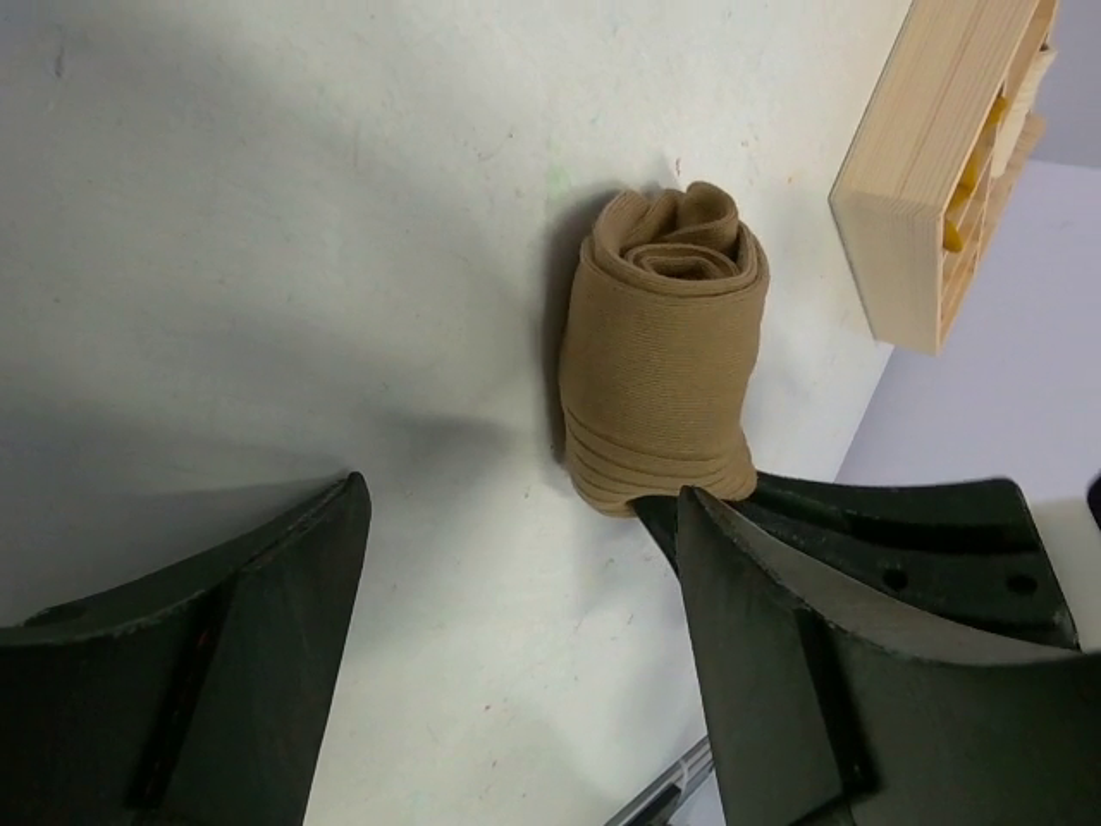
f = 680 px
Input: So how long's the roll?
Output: Approximately 3 inches
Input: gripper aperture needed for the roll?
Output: Approximately 2 inches
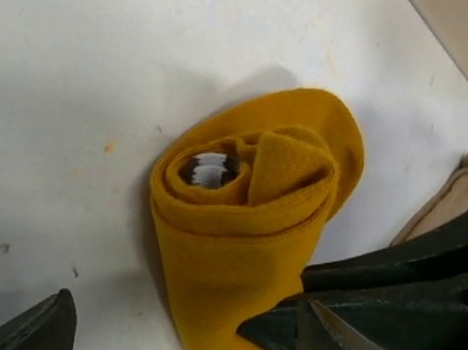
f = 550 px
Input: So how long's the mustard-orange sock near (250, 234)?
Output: Approximately 4 inches
